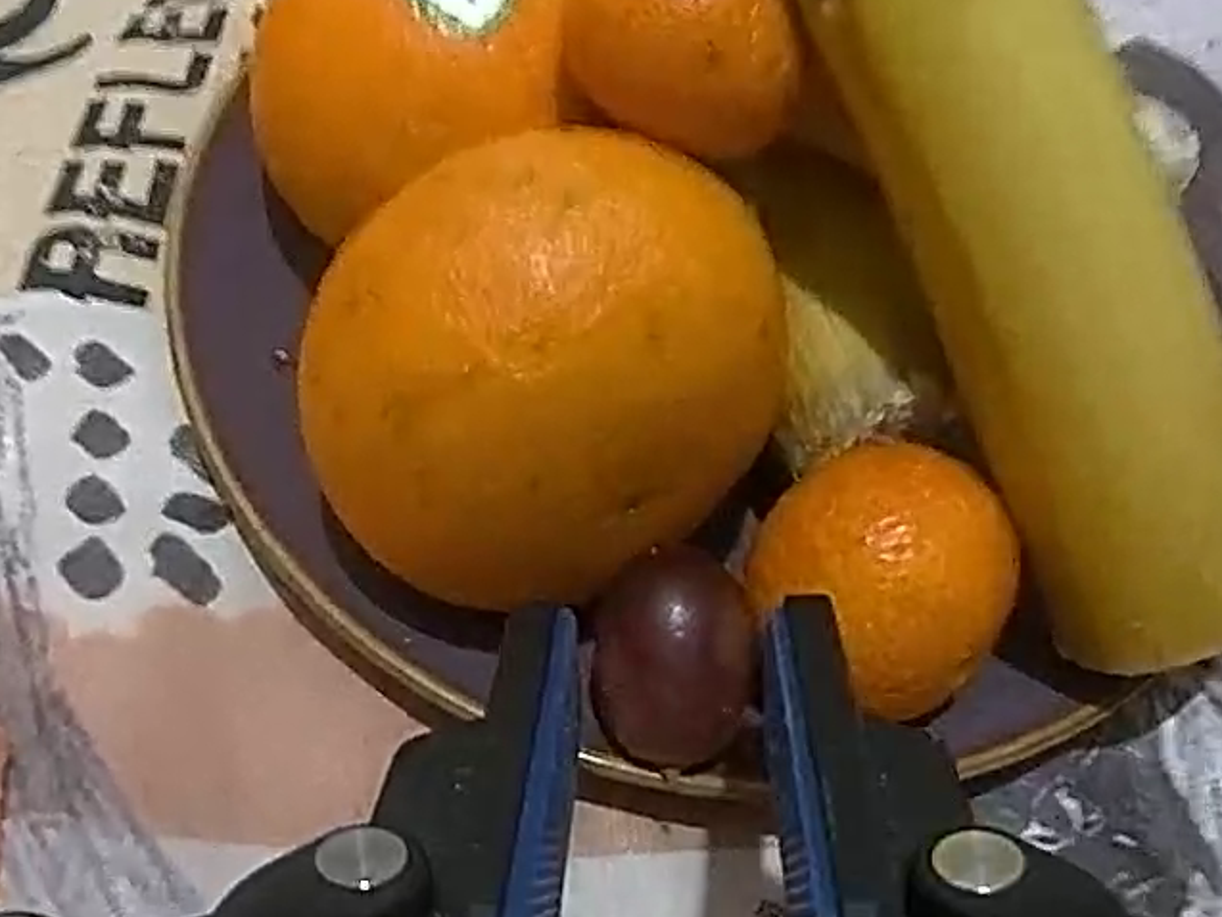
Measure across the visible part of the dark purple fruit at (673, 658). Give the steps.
True size ~ 2.8 cm
Edge pixels: (673, 549), (673, 772)
Size in pixels = 772 - 549 = 223 px
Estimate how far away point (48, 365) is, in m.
0.164
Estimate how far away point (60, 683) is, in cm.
13.7
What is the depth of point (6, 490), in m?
0.151
